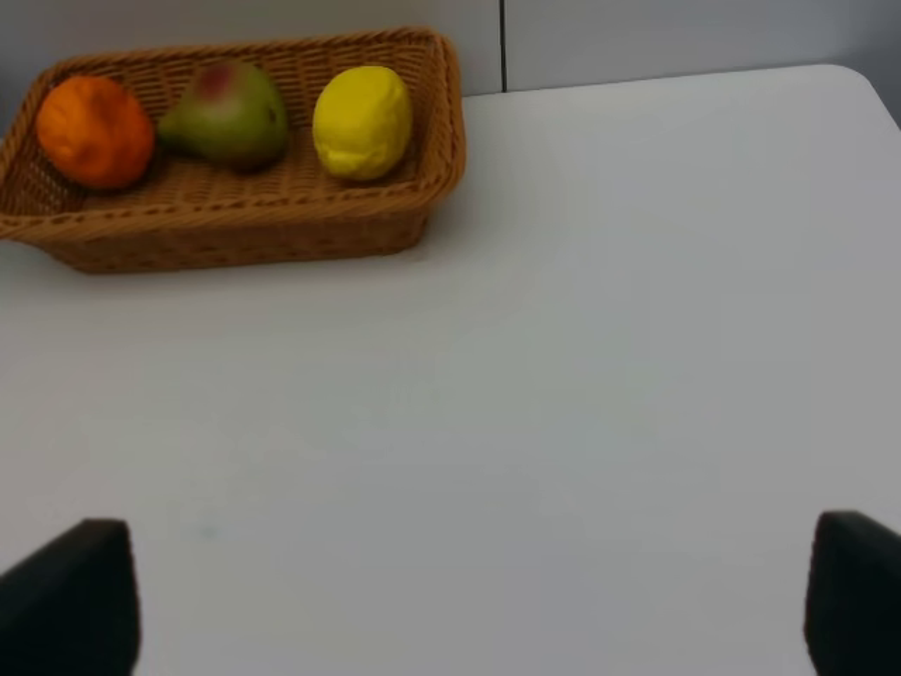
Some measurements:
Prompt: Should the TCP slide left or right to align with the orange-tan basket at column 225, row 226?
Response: For the orange-tan basket, it's left.

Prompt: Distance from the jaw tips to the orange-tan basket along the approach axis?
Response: Still 0.384 meters.

